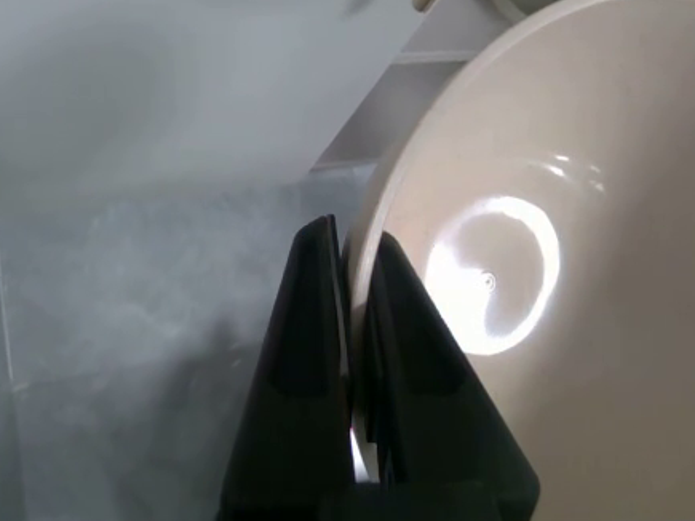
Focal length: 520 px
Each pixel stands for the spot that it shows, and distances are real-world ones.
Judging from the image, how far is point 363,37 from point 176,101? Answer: 0.164 metres.
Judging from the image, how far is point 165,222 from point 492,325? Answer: 0.686 metres.
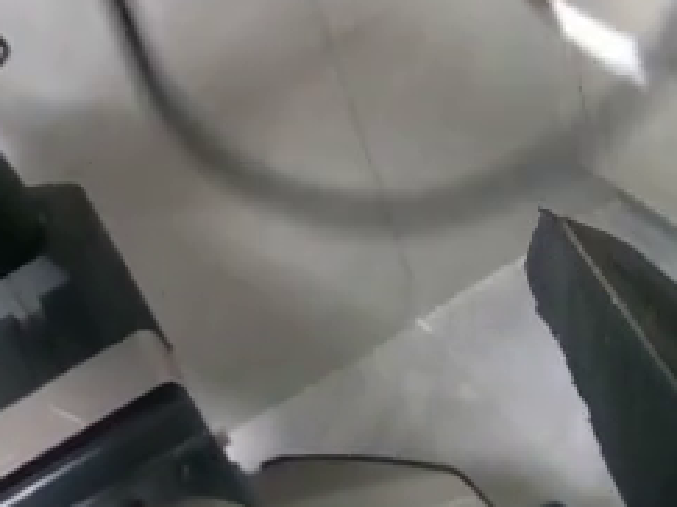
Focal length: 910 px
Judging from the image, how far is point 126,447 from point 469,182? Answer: 0.604 metres.
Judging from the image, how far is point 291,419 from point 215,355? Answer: 0.160 metres.
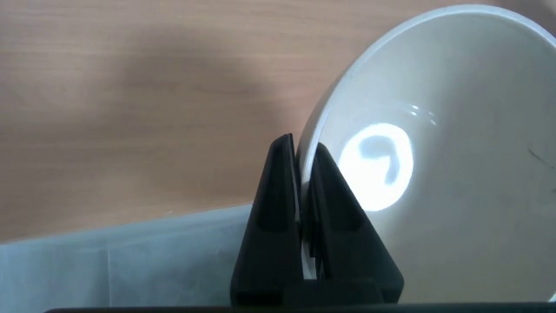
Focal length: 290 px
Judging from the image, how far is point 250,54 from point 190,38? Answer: 0.062 metres.
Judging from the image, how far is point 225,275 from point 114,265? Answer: 0.333 metres.
